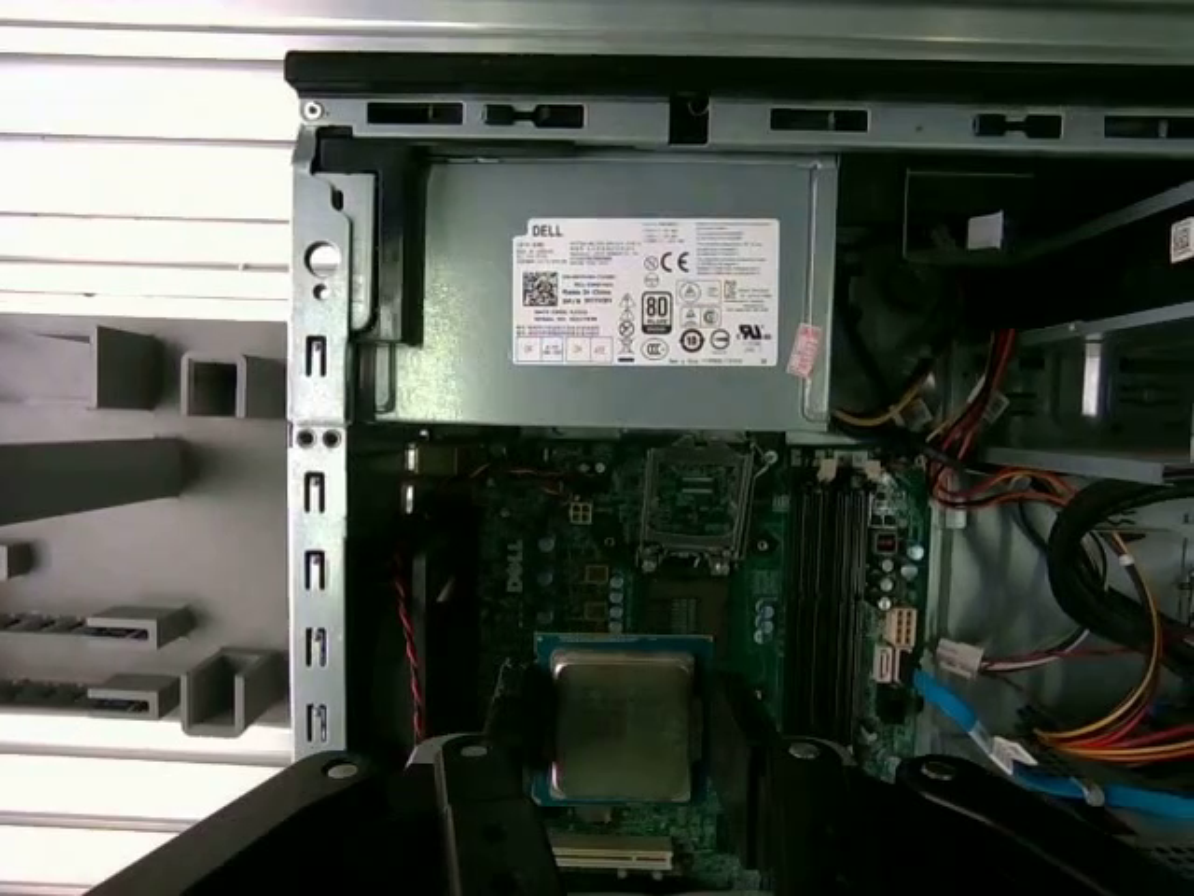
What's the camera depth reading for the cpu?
15.3 cm
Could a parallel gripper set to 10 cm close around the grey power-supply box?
Yes
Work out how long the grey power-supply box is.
11.8 cm
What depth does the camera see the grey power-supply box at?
21.6 cm
